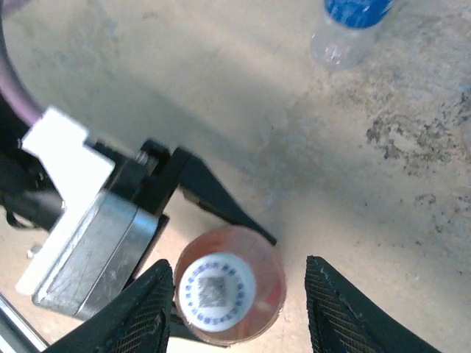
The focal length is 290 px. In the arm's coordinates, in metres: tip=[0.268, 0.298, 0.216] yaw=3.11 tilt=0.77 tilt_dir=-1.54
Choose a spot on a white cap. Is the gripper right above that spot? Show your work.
White cap: pixel (218, 286)
Going straight down, the gripper lands at: (243, 270)
Offset right in the picture ≈ -0.010 m
Offset up in the picture ≈ -0.005 m
Picture right, in the arm's axes = (cos(yaw), sin(yaw)) = (cos(3.11), sin(3.11)) = (-1.000, 0.032)
Picture up, in the arm's axes = (-sin(yaw), cos(yaw)) = (-0.032, -1.000)
Move = offset right · picture right + offset up · picture up = -0.010 · (-1.000, 0.032) + (-0.005) · (-0.032, -1.000) = (0.010, 0.005) m
Goal = tip + move = (0.268, 0.298) + (0.010, 0.005) = (0.278, 0.303) m
Distance to move = √(0.010² + 0.005²) = 0.011 m
Lined up (within 0.02 m)? 0.011 < 0.02, so yes
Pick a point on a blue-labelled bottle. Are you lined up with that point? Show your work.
Blue-labelled bottle: pixel (347, 23)
Going straight down, the gripper lands at: (243, 270)
Offset right in the picture ≈ 0.095 m
Offset up in the picture ≈ 0.220 m
Picture right, in the arm's axes = (cos(yaw), sin(yaw)) = (cos(3.11), sin(3.11)) = (-1.000, 0.032)
Picture up, in the arm's axes = (-sin(yaw), cos(yaw)) = (-0.032, -1.000)
Move = offset right · picture right + offset up · picture up = 0.095 · (-1.000, 0.032) + 0.220 · (-0.032, -1.000) = (-0.102, -0.217) m
Goal = tip + move = (0.268, 0.298) + (-0.102, -0.217) = (0.166, 0.081) m
Distance to move = √((-0.102)² + (-0.217)²) = 0.240 m
Lined up (within 0.02 m)? 0.240 ≥ 0.02, so no
